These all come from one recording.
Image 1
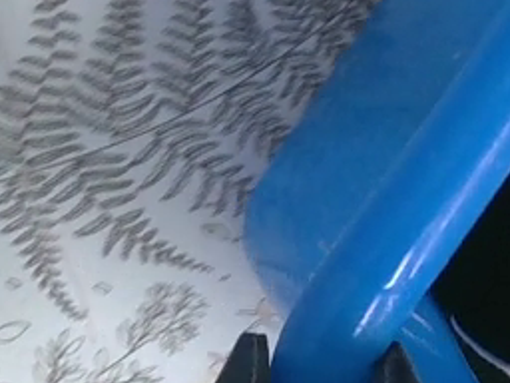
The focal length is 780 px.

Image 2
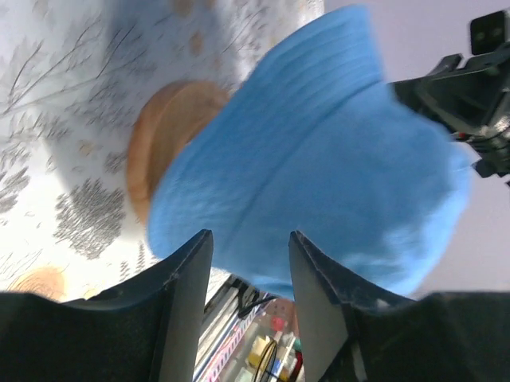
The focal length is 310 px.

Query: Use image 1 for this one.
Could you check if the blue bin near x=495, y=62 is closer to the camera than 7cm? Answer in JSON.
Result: {"value": false}
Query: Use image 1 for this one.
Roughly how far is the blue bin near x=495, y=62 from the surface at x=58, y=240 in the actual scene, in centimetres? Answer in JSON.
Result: {"value_cm": 15.5}
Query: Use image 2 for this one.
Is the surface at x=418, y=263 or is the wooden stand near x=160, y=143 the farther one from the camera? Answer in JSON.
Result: {"value": "wooden stand near x=160, y=143"}
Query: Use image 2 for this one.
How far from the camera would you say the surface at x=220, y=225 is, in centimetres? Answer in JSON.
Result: {"value_cm": 18.6}
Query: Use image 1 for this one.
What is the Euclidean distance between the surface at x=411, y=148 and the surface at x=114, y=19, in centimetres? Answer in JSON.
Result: {"value_cm": 13.0}
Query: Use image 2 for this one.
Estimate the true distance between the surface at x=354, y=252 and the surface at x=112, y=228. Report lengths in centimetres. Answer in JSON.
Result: {"value_cm": 18.6}
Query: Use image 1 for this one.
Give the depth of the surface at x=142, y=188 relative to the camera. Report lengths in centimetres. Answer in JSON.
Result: {"value_cm": 24.3}
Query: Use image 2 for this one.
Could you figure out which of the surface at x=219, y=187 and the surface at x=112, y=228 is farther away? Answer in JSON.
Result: {"value": "surface at x=112, y=228"}
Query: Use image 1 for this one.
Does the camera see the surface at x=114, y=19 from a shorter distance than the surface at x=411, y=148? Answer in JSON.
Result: {"value": false}
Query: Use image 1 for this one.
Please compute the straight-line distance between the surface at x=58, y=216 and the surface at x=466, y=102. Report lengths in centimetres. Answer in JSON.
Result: {"value_cm": 14.8}
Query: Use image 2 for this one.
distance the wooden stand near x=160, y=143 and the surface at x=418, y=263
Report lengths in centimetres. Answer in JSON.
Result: {"value_cm": 19.9}
